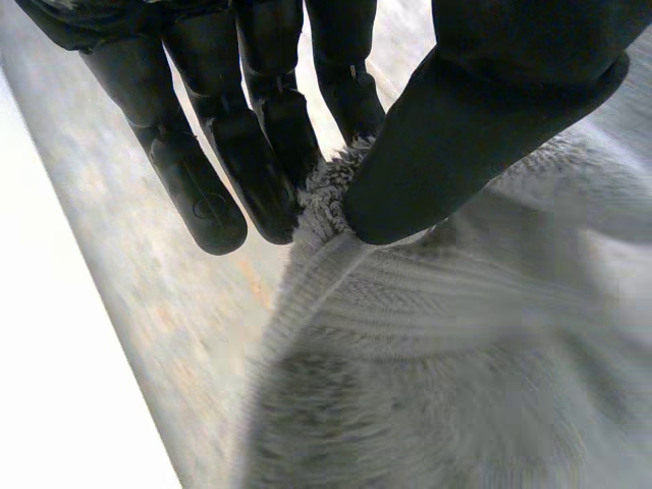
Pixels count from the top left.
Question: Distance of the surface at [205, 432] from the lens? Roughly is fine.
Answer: 22in

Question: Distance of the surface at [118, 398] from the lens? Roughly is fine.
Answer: 22in

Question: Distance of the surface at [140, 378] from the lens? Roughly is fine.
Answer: 23in

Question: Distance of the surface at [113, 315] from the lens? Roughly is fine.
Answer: 25in

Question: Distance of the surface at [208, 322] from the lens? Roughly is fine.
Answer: 23in

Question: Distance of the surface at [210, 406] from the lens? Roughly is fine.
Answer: 22in

